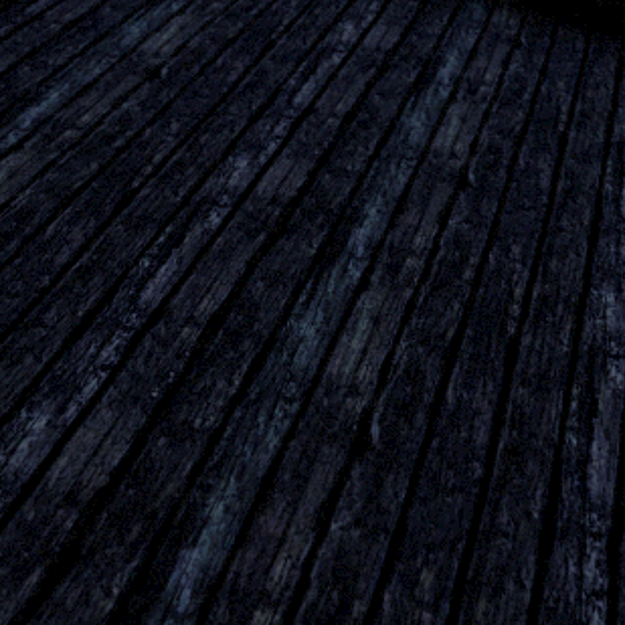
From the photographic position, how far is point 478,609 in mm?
2265

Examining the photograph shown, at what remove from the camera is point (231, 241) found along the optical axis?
10.8 feet

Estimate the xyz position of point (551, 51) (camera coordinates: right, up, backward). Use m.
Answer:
(1.68, 1.89, -5.55)

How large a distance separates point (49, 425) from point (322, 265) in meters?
1.57

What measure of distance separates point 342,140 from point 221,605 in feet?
9.54

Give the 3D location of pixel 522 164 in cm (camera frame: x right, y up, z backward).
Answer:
(119, 85, -433)

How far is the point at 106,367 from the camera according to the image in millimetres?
2563

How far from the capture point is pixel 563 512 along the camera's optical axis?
2.64 m

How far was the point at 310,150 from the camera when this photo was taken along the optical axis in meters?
3.98

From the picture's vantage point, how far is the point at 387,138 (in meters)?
4.24

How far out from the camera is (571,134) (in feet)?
15.4

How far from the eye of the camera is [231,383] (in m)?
2.67

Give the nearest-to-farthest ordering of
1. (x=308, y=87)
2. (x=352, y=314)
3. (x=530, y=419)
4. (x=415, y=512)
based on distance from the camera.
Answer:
(x=415, y=512), (x=530, y=419), (x=352, y=314), (x=308, y=87)

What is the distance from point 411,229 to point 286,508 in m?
1.84

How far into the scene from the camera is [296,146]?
3.97 m

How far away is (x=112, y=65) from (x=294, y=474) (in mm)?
3073

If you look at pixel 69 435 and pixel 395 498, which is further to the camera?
pixel 395 498

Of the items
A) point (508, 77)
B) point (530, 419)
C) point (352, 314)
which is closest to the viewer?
point (530, 419)

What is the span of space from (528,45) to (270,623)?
16.0 feet

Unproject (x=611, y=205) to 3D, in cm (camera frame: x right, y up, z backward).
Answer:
(163, 57, -422)

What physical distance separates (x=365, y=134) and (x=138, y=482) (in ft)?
8.98

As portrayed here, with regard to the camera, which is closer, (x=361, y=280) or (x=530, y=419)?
(x=530, y=419)

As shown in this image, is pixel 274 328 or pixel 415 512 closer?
pixel 415 512
